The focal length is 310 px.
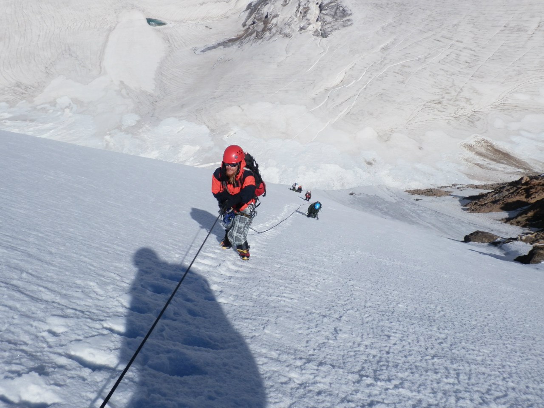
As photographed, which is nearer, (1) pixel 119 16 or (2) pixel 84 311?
(2) pixel 84 311

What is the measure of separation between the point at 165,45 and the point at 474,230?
42166mm

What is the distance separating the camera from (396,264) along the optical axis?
20.1 ft

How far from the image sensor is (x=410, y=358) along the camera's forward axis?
271 cm

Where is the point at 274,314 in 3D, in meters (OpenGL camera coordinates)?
(0.03, -1.13, -3.14)

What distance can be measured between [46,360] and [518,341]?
436cm

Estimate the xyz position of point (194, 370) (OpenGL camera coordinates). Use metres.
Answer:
(-0.55, -1.20, -2.20)

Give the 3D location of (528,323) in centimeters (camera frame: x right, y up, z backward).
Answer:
(332, -155, -397)

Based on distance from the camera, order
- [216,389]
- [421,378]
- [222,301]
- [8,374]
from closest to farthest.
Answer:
[8,374] → [216,389] → [421,378] → [222,301]

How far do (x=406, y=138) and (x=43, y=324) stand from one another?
3267cm

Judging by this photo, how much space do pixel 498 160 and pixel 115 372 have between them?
33434mm

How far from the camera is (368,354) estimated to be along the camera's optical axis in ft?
8.84

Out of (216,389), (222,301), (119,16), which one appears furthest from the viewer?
(119,16)

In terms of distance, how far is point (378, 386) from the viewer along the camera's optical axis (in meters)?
2.32

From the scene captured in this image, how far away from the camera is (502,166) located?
26469mm

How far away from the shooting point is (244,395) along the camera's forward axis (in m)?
2.05

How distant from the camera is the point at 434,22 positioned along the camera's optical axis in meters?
35.5

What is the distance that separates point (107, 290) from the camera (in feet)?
9.29

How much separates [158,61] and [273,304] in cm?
4302

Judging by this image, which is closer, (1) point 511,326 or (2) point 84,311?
(2) point 84,311

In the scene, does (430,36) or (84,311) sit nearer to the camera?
(84,311)

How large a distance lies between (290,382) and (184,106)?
1343 inches

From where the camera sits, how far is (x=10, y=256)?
9.31 ft
